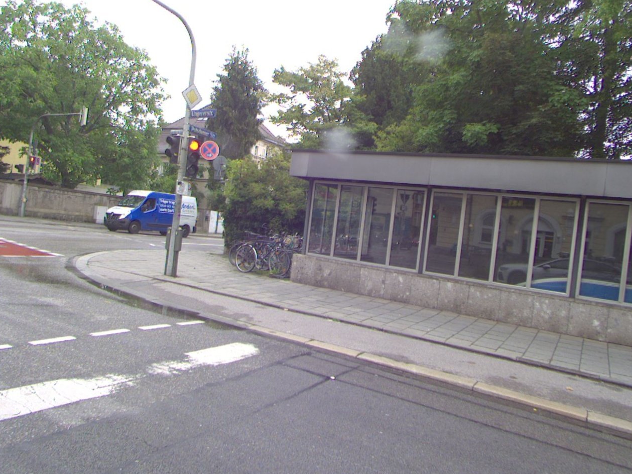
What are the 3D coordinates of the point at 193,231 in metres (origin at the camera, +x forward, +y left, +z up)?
(30.12, 7.54, 0.35)

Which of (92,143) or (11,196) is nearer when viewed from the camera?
(11,196)

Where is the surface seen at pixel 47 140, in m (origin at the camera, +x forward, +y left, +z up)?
(31.44, 17.31, 5.96)

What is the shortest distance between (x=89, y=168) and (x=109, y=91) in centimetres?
483

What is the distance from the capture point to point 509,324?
9.43 m

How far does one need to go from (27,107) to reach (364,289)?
25833 millimetres

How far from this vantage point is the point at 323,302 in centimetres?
967

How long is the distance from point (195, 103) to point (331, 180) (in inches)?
161

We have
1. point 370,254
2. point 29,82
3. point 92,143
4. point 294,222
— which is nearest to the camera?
point 370,254

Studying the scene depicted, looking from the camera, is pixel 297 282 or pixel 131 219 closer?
pixel 297 282

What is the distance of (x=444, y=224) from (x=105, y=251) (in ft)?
33.8

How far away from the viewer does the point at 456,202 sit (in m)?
14.1

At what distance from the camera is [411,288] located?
10.5 meters

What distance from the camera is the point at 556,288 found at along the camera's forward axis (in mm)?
9530

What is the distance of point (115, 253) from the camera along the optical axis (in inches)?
580

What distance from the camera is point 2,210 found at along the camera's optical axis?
27091mm

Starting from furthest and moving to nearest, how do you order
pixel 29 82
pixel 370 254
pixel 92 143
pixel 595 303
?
pixel 92 143
pixel 29 82
pixel 370 254
pixel 595 303

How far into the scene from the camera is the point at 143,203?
2843 centimetres

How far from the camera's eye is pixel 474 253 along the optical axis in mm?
13826

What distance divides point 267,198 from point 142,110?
20.0 metres

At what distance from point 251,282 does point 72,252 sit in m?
6.00

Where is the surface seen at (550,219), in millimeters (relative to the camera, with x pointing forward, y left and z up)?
(12894, -6037, 447)

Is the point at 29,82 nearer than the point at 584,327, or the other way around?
the point at 584,327
